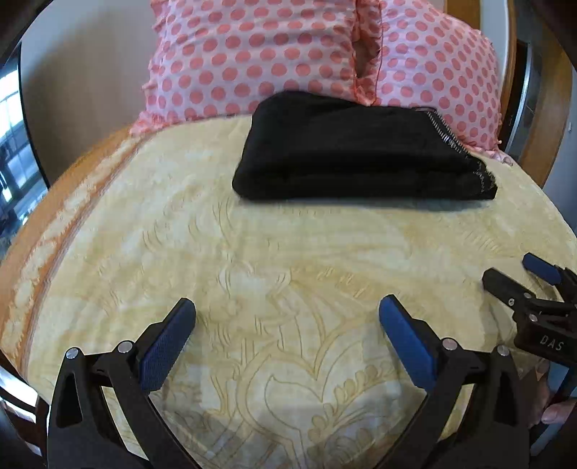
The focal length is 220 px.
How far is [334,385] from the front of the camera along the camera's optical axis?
91 millimetres

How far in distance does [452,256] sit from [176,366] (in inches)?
8.14

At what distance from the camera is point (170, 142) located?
29.7 cm

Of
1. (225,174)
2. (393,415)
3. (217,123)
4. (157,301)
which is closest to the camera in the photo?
(393,415)

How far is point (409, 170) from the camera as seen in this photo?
171 millimetres

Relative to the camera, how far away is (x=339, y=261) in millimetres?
143

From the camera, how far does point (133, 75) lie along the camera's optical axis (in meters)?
0.377

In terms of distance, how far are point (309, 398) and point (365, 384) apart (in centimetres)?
2.9

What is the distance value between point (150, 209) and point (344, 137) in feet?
0.639

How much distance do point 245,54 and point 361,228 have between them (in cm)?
38.6

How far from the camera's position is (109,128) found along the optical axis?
1.525 feet

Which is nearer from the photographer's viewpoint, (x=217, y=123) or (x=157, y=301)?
(x=157, y=301)

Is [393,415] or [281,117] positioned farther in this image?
[281,117]

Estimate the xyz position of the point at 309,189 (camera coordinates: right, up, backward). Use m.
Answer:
(0.018, 0.038, -0.174)

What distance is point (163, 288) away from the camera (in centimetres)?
12.4

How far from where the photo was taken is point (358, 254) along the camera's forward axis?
5.77 inches

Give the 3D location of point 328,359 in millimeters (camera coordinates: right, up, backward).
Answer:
(22, -62, -101)

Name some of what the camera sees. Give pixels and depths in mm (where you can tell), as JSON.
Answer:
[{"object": "yellow bedspread", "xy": [252, 253], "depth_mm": 146}, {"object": "black pants", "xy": [357, 152], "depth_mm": 165}, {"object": "wooden headboard", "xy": [463, 13]}]
